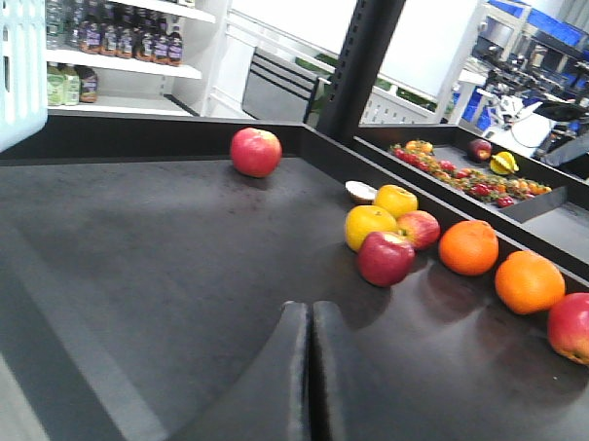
<question>Where is the basket at x=22, y=19 left-right relative to the gripper fingers, and how far?
A: 20.3 cm to the left
B: 20.3 cm to the right</question>
<answer>A</answer>
<question>What vertical jog, in the end effector's frame, puts the fingertips in line with the basket at x=22, y=19?
A: 7.9 cm up
B: 7.9 cm down</question>
<answer>A</answer>
<question>Robot, how far forward along the gripper's pointing direction is the basket at x=22, y=19 from your fingertips?
A: 58.8 cm
B: 263.0 cm
C: 27.8 cm
D: 124.3 cm</question>
<answer>C</answer>
